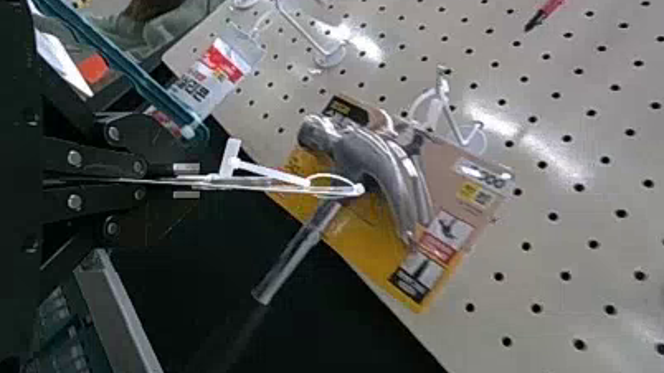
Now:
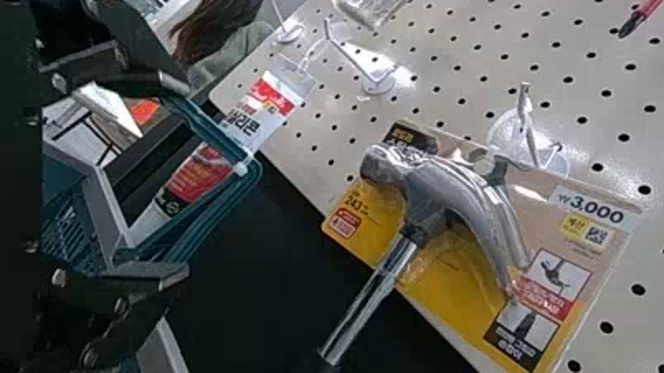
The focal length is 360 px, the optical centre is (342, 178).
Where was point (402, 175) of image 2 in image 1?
[331, 142]
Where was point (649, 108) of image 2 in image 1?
[556, 94]
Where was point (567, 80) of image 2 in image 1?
[494, 64]
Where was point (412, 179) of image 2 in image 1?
[340, 146]
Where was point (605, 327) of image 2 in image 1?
[498, 276]
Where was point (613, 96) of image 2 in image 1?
[529, 82]
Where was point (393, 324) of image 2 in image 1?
[328, 276]
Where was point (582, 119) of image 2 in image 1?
[502, 101]
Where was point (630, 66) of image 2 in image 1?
[545, 56]
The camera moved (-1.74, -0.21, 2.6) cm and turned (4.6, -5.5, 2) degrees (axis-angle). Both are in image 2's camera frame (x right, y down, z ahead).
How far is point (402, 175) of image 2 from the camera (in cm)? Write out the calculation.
Match in image 1: (331, 142)
Lens distortion: small
Without the rotation = (331, 142) rotated by (-4.6, 5.5, -2) degrees = (365, 171)
Parallax in x = 365 − 402 = -37 px
Pixels from centre = 365 − 342 = 23 px
Depth = (focal length × move right − pixels from centre × move ahead) / parallax = (360 × (-1.74) − 23 × 2.6) / (-37) = (-626.4 − 59.8) / (-37) = -686.2 / (-37) = 18.5 cm
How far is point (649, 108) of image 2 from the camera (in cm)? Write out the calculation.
Match in image 1: (556, 94)
Lens distortion: small
Without the rotation = (556, 94) rotated by (-4.6, 5.5, -2) degrees = (599, 111)
Parallax in x = 599 − 649 = -50 px
Pixels from centre = 599 − 342 = 257 px
Depth = (focal length × move right − pixels from centre × move ahead) / parallax = (360 × (-1.74) − 257 × 2.6) / (-50) = (-626.4 − 668.2) / (-50) = -1294.6 / (-50) = 25.9 cm
